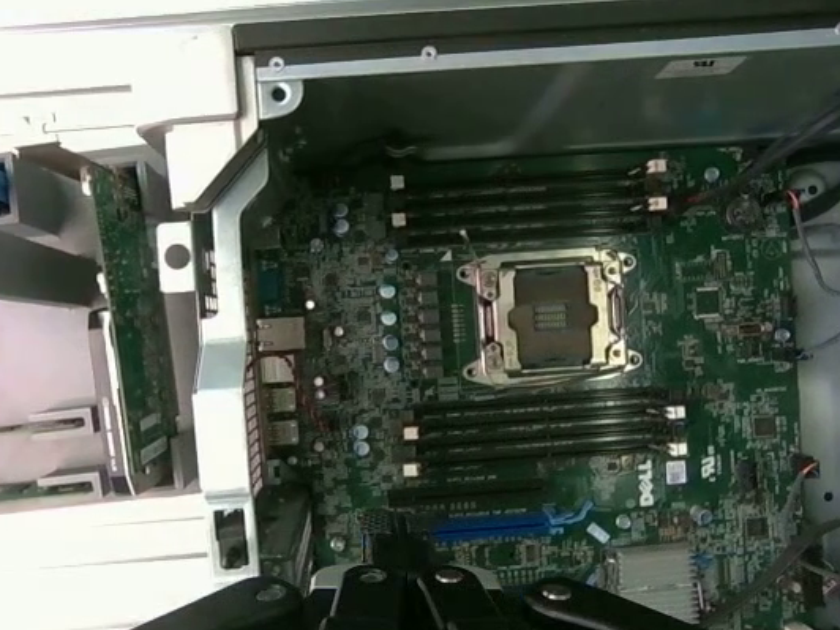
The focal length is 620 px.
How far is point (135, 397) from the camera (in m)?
0.300
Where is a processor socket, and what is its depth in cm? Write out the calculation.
Pixel: (548, 305)
Edges: (477, 322), (623, 312)
Size in pixels = sqrt((623 - 477)^2 + (322 - 312)^2) = 146 px
Real size: about 8.4 cm
Distance = focal length * real size / size in pixels = 620 * 8.4 / 146 = 35.7 cm
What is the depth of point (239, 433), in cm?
20.3
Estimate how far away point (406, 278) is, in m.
0.351
